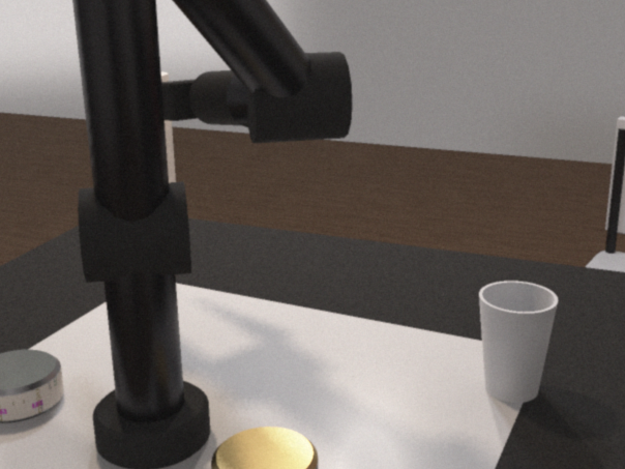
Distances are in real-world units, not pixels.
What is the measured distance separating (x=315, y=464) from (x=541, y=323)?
0.826ft

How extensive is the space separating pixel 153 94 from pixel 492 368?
1.346ft

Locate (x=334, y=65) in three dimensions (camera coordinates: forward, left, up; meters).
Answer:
(0.716, -0.019, 0.144)

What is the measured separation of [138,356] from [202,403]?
0.083 metres

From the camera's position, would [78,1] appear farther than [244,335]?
No

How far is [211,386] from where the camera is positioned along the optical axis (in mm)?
840

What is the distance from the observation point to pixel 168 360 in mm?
709

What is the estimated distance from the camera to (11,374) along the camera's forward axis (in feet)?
2.624

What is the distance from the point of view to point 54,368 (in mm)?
809

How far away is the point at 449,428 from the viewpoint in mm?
764

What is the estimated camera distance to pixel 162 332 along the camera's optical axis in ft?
2.289

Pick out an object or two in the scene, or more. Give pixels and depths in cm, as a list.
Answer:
- cup (515, 338): 77.0 cm
- can (15, 386): 77.8 cm

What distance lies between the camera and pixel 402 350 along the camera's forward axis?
904mm

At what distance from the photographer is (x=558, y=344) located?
0.912m

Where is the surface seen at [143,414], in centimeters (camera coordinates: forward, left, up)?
(71.6, 14.3, -15.2)

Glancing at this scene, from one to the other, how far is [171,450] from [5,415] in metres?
0.176

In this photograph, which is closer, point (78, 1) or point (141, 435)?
point (78, 1)

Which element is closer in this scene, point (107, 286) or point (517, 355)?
point (107, 286)
